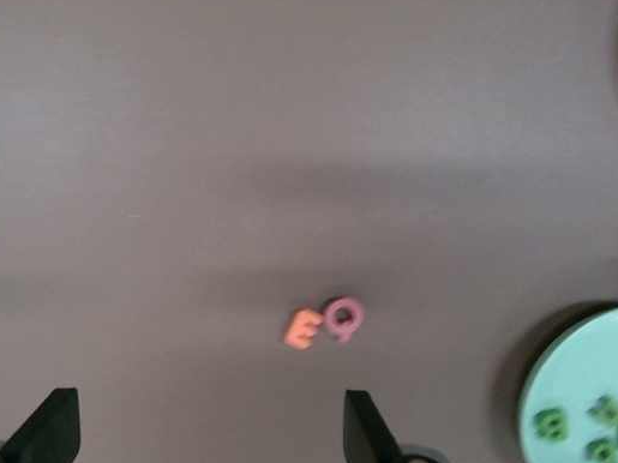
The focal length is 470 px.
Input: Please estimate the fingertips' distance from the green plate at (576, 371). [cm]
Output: About 42.4 centimetres.
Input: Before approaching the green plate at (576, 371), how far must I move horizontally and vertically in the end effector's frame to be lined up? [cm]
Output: Right: 32.4 centimetres / down: 8.3 centimetres.
